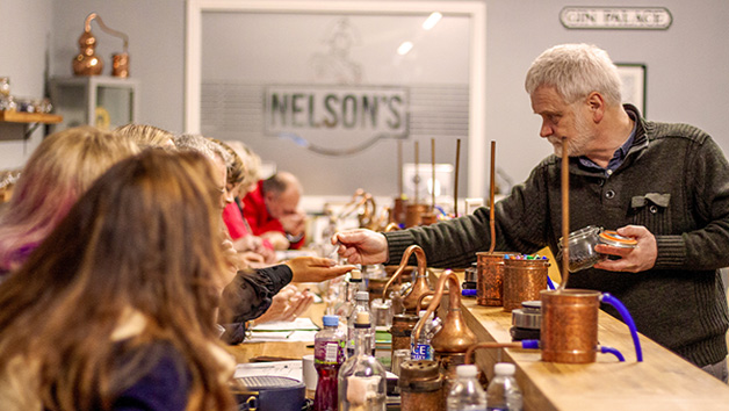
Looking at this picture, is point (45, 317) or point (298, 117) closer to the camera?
point (45, 317)

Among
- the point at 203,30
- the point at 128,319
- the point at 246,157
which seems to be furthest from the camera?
the point at 203,30

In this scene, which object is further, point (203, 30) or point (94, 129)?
point (203, 30)

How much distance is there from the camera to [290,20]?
21.4ft

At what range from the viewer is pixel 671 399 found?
1.09m

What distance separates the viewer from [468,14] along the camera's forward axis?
21.2ft

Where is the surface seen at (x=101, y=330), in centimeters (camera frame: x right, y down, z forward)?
(-35, 16, 103)

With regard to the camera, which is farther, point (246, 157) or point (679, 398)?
point (246, 157)

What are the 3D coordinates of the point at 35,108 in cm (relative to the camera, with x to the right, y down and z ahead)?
(-208, -61, 494)

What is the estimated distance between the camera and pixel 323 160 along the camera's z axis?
6648 mm

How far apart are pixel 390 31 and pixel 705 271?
470 centimetres

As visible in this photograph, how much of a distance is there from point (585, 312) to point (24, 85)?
5322 mm

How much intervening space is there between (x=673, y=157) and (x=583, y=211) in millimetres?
297

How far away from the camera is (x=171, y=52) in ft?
20.8

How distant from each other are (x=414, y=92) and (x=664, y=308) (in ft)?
15.3

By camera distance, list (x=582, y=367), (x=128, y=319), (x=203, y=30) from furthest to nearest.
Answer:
(x=203, y=30) > (x=582, y=367) > (x=128, y=319)

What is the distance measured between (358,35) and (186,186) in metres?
5.61

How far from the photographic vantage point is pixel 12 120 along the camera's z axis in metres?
4.58

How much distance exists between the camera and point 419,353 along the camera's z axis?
1.72 metres

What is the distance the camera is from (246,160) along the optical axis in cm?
451

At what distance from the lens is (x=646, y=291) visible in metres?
2.22

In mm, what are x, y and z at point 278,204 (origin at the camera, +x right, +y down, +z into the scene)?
(-624, -4, 5641)

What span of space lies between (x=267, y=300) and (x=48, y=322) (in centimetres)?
105
